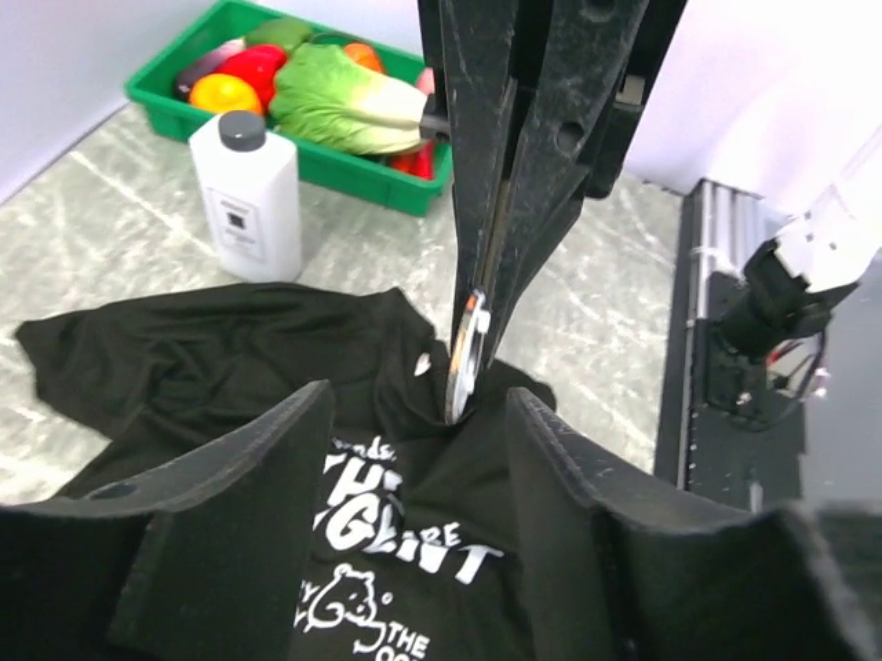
| the brooch at (469, 351) horizontal side vs hand | right |
| the brooch at (469, 351) depth along approach from fingertips (cm) | 2 |
